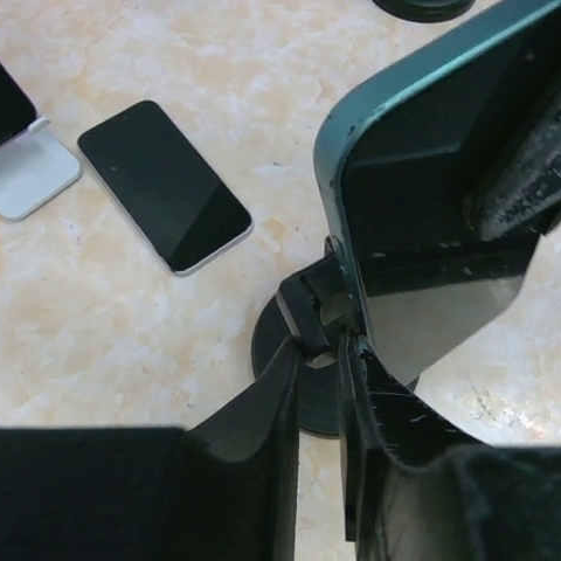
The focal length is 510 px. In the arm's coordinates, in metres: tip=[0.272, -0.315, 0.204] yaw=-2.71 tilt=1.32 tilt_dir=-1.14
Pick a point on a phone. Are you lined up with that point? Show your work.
Phone: pixel (409, 175)
Where the gripper would land if lowered straight down: (328, 346)
Offset right in the picture: about 0.013 m
Offset up in the picture: about 0.011 m
Picture right, in the arm's axes = (cos(yaw), sin(yaw)) = (cos(-2.71), sin(-2.71)) = (-0.908, -0.418)
Picture up, in the arm's axes = (-sin(yaw), cos(yaw)) = (0.418, -0.908)
Move = offset right * picture right + offset up * picture up = 0.013 * (-0.908, -0.418) + 0.011 * (0.418, -0.908) = (-0.007, -0.015) m
Target = tip + move = (0.272, -0.315) + (-0.007, -0.015) = (0.265, -0.330) m
Length of the move = sqrt((-0.007)^2 + (-0.015)^2) = 0.017 m
Lined up (within 0.02 m)? 0.017 < 0.02, so yes
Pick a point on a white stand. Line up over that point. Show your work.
White stand: pixel (21, 175)
Where the gripper would land if lowered straight down: (328, 346)
Offset right in the picture: about -0.226 m
Offset up in the picture: about 0.184 m
Picture right, in the arm's axes = (cos(yaw), sin(yaw)) = (cos(-2.71), sin(-2.71)) = (-0.908, -0.418)
Picture up, in the arm's axes = (-sin(yaw), cos(yaw)) = (0.418, -0.908)
Move = offset right * picture right + offset up * picture up = -0.226 * (-0.908, -0.418) + 0.184 * (0.418, -0.908) = (0.282, -0.073) m
Target = tip + move = (0.272, -0.315) + (0.282, -0.073) = (0.554, -0.388) m
Length of the move = sqrt(0.282^2 + (-0.073)^2) = 0.291 m
Lined up before moving (within 0.02 m)? 0.291 >= 0.02, so no
